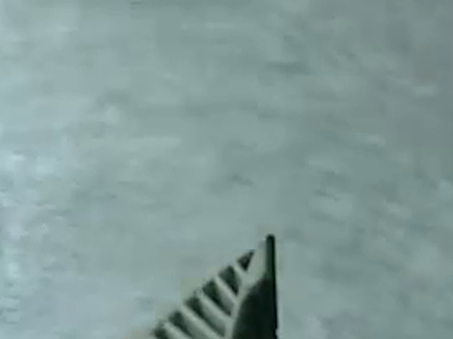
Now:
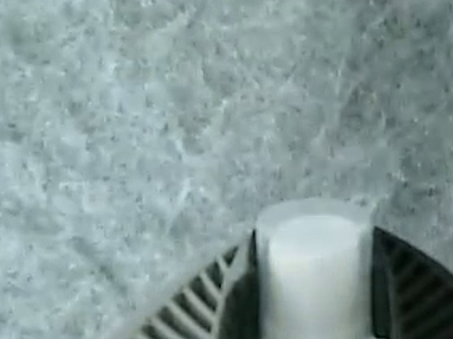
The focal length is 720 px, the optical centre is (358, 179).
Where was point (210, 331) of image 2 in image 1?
on the gripper
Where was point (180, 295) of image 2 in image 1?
on the gripper
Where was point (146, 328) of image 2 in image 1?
on the gripper
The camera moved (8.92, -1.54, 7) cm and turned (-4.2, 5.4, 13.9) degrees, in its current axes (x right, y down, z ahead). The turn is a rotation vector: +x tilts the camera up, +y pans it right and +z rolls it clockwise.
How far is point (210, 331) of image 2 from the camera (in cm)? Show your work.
Match in image 1: it moves with the camera, so can't triangulate
Estimated depth ≈ 10.7 cm
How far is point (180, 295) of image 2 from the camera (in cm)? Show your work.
Match in image 1: it moves with the camera, so can't triangulate
Estimated depth ≈ 11.3 cm
